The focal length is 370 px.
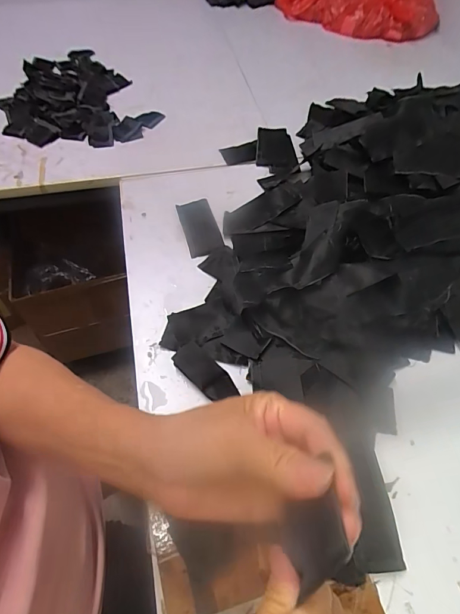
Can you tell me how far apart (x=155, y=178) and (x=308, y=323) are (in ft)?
1.299

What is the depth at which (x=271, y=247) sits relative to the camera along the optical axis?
0.528m

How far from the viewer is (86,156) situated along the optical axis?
2.281 feet

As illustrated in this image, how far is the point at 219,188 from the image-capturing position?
0.643 meters

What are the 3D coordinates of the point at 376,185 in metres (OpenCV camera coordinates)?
(0.242, -0.200, 0.621)

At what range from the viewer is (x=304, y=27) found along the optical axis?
3.506 feet

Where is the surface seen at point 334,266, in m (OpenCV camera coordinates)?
(0.131, -0.051, 0.472)

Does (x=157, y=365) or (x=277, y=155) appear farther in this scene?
(x=277, y=155)

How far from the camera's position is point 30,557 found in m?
0.252

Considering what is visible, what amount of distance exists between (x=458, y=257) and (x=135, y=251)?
44.5 cm

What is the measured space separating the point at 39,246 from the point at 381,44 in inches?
43.87

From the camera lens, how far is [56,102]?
756 mm

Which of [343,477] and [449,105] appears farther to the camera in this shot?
[449,105]

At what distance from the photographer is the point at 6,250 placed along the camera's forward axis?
1064mm

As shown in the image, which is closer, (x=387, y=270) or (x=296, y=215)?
(x=387, y=270)

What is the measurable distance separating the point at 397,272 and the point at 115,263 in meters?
0.863

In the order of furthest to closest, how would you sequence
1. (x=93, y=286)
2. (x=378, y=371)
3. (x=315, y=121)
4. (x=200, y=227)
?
(x=93, y=286)
(x=315, y=121)
(x=200, y=227)
(x=378, y=371)

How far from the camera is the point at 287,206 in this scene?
1.962 ft

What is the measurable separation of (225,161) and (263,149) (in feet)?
0.239

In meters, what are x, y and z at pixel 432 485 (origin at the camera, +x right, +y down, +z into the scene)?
(0.209, 0.184, 0.385)

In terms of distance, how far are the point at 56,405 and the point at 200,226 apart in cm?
39.4

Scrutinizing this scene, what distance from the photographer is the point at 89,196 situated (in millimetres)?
700

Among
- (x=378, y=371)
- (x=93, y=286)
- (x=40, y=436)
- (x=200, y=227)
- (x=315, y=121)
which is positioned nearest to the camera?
(x=40, y=436)
